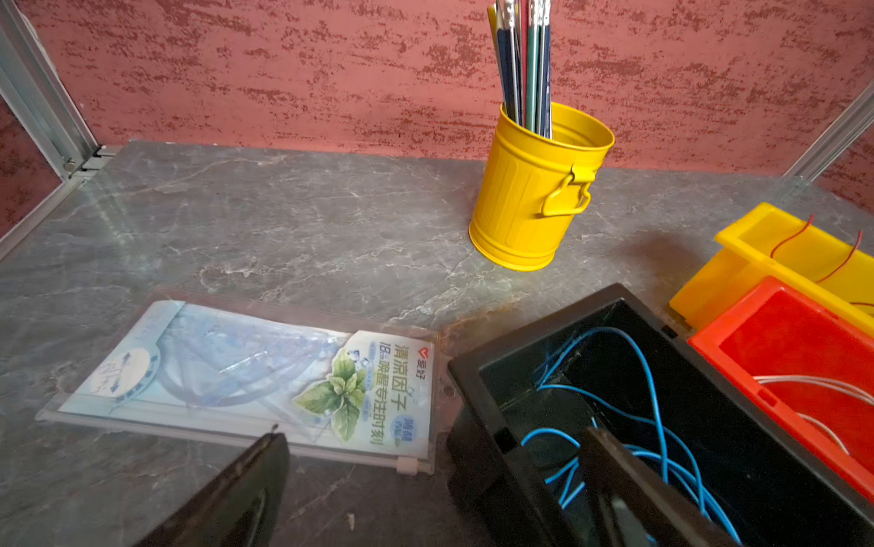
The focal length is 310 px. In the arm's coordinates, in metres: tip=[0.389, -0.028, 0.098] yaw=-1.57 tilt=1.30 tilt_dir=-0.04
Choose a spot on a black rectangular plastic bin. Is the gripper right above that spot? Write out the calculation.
Black rectangular plastic bin: pixel (787, 502)
Going straight down, the gripper lands at: (408, 515)
Gap right in the picture: about 0.152 m
Gap up in the picture: about -0.003 m
Picture right, in the arm's axes = (cos(yaw), sin(yaw)) = (cos(-1.57), sin(-1.57)) = (0.001, -1.000)
Picture up, in the arm's axes = (-sin(yaw), cos(yaw)) = (1.000, 0.001)
Move = gap right * picture right + gap up * picture up = 0.152 * (0.001, -1.000) + (-0.003) * (1.000, 0.001) = (-0.003, -0.152) m
New position = tip + move = (0.389, -0.028) + (-0.003, -0.152) = (0.386, -0.180) m
Distance to move = sqrt((-0.003)^2 + (-0.152)^2) = 0.152 m
Lined up (within 0.02 m)? 0.152 >= 0.02, so no
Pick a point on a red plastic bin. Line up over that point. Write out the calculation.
Red plastic bin: pixel (778, 333)
Going straight down, the gripper lands at: (408, 515)
Gap right in the picture: about 0.244 m
Gap up in the picture: about 0.091 m
Picture right, in the arm's axes = (cos(yaw), sin(yaw)) = (cos(-1.57), sin(-1.57)) = (0.001, -1.000)
Picture up, in the arm's axes = (-sin(yaw), cos(yaw)) = (1.000, 0.001)
Move = gap right * picture right + gap up * picture up = 0.244 * (0.001, -1.000) + 0.091 * (1.000, 0.001) = (0.091, -0.244) m
New position = tip + move = (0.389, -0.028) + (0.091, -0.244) = (0.480, -0.272) m
Distance to move = sqrt(0.091^2 + (-0.244)^2) = 0.260 m
Lined up before moving (within 0.02 m)? 0.260 >= 0.02, so no
